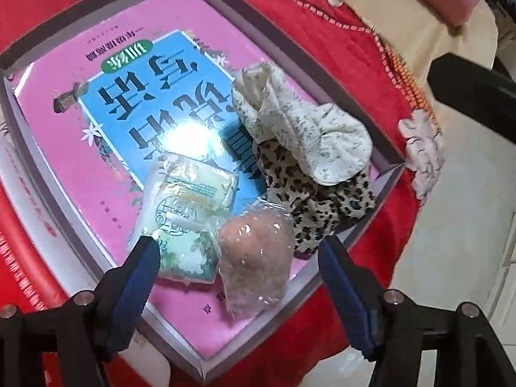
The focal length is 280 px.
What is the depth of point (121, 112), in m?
0.205
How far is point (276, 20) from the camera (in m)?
0.262
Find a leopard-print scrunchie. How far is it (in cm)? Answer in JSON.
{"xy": [318, 208], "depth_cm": 18.3}
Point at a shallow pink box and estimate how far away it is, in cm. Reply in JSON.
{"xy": [59, 102], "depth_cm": 19.5}
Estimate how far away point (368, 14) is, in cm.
32.7
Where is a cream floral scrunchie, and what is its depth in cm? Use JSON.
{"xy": [304, 125], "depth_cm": 15.6}
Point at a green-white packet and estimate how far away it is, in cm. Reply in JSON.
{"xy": [189, 213], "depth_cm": 16.8}
